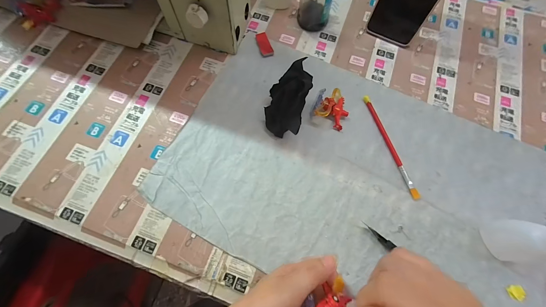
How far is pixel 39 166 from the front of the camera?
0.983ft

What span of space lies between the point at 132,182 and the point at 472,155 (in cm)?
45.1

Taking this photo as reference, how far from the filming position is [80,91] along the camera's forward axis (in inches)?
13.44

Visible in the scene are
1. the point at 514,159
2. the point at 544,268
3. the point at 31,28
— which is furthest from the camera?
the point at 31,28

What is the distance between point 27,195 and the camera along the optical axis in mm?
288

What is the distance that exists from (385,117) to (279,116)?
6.14 inches

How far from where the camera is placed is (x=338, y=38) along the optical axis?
38.9 centimetres

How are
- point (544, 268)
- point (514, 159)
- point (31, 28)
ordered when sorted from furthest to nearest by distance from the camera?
1. point (31, 28)
2. point (514, 159)
3. point (544, 268)

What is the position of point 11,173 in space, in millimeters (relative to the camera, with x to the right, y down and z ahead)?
(-327, 25, 296)

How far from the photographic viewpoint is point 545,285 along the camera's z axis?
26.8cm

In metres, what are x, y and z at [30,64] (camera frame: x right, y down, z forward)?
(-0.362, -0.133, 0.353)

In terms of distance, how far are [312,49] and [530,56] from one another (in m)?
0.35

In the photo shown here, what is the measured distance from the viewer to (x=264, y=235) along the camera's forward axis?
0.28 metres

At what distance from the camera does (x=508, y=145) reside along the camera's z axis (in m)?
0.33

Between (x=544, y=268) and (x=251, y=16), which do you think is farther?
(x=251, y=16)

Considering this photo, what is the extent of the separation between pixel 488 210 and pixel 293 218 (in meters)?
0.25

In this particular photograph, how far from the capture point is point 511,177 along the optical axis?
1.029 ft

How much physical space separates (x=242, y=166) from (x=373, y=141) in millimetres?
182

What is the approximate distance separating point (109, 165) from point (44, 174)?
2.94 inches

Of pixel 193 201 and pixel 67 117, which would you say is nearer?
pixel 193 201

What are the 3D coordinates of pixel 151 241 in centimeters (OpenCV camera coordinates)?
(-14.2, 10.3, 27.6)

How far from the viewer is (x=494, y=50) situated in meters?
0.38
